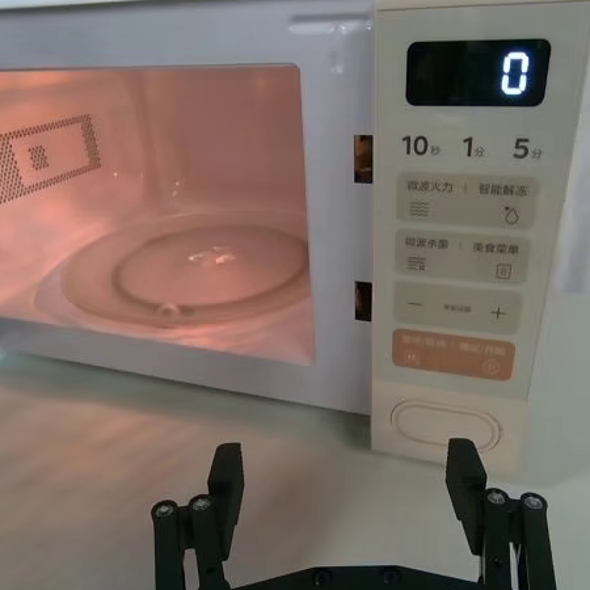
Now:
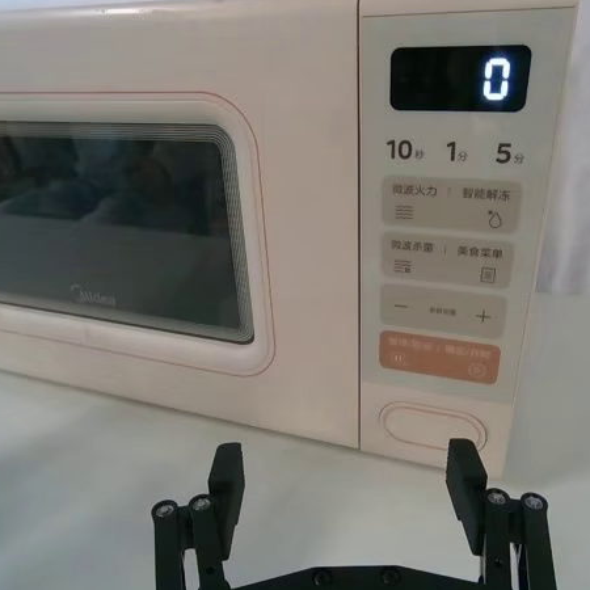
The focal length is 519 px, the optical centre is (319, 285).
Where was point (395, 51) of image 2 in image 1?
[411, 46]
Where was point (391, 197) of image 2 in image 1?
[406, 193]
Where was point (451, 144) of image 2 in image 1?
[468, 140]
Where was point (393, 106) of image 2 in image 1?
[409, 102]
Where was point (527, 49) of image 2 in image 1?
[547, 43]
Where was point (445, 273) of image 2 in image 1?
[459, 270]
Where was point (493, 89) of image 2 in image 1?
[511, 84]
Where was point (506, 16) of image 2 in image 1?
[526, 9]
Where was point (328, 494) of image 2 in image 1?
[339, 493]
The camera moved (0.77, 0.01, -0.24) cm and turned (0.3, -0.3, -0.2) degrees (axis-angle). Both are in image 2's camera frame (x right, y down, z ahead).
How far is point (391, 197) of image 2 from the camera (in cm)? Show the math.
In image 1: (406, 193)
Lens distortion: small
Corrected for the turn = (406, 193) rotated by (-0.3, 0.3, 0.2) degrees = (409, 196)
Disparity in x = 409 − 391 = 18 px
Pixels from centre = 409 − 319 = 90 px
Depth = (focal length × move right − pixels from centre × move ahead) ÷ disparity = (519 × 0.77 − 90 × (-0.24)) ÷ 18 = (399.63 − (-21.6)) ÷ 18 = 421.23 ÷ 18 = 23.4 cm
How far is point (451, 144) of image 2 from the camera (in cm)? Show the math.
In image 1: (468, 140)
Lens distortion: small
Corrected for the turn = (468, 140) rotated by (-0.3, 0.3, 0.2) degrees = (471, 143)
Disparity in x = 471 − 451 = 20 px
Pixels from centre = 471 − 319 = 152 px
Depth = (focal length × move right − pixels from centre × move ahead) ÷ disparity = (519 × 0.77 − 152 × (-0.24)) ÷ 20 = (399.63 − (-36.48)) ÷ 20 = 436.11 ÷ 20 = 21.8 cm
